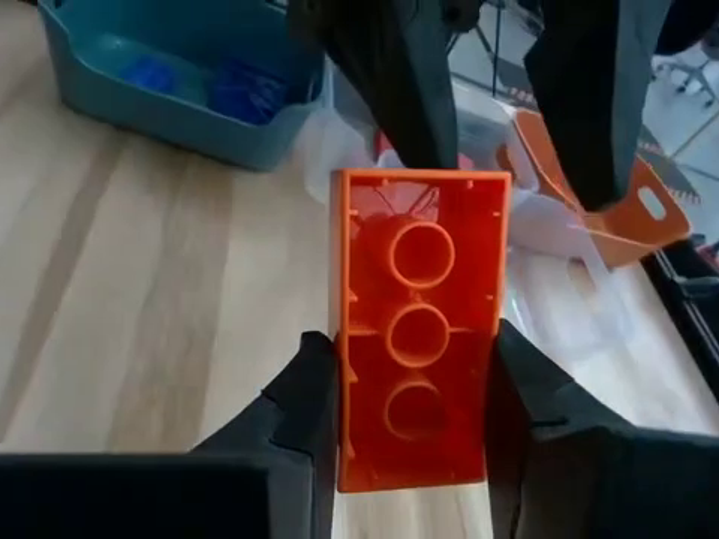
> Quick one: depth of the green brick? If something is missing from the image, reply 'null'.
null
> Which has more distance from the camera: the surface at (45, 297) or the surface at (298, 439)?
Farther: the surface at (45, 297)
> How far is the orange brick from me, looking through this camera? If something is missing from the image, reply 'null'.
I'd say 0.090 metres.
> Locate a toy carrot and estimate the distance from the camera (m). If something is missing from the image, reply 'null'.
null
> Which sits in front relative to the camera, the surface at (330, 125) or the surface at (516, 473)?
Closer: the surface at (516, 473)
